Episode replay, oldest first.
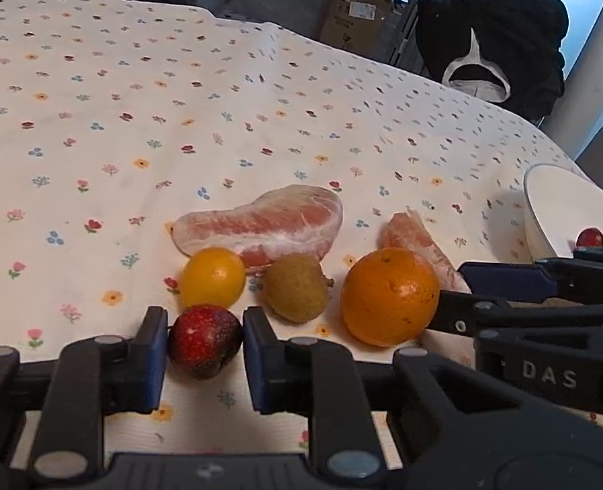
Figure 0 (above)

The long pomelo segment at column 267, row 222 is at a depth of 221 millimetres.
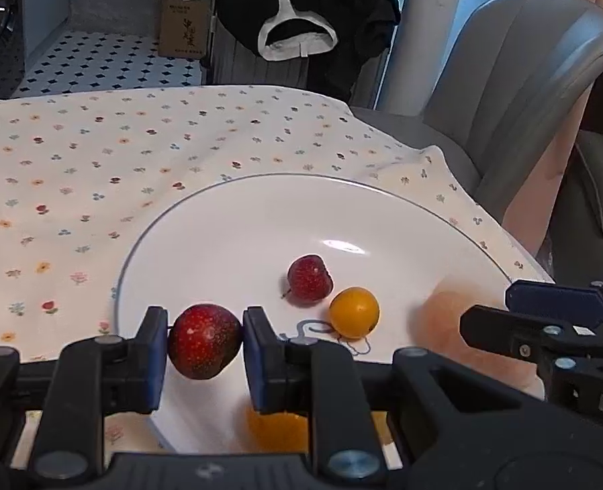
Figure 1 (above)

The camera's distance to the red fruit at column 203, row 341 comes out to 129 millimetres.
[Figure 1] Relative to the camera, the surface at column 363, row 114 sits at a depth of 1201 millimetres.
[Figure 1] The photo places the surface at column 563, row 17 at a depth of 858 millimetres.
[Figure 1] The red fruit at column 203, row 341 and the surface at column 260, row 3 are 1041 millimetres apart.
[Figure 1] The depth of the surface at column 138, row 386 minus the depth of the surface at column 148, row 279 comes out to -116 millimetres.
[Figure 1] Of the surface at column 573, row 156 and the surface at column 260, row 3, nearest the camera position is the surface at column 260, row 3.
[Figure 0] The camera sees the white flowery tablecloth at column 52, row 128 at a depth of 234 millimetres.
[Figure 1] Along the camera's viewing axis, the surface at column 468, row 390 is 88 millimetres out.
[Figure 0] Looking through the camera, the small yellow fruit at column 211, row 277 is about 187 millimetres away.
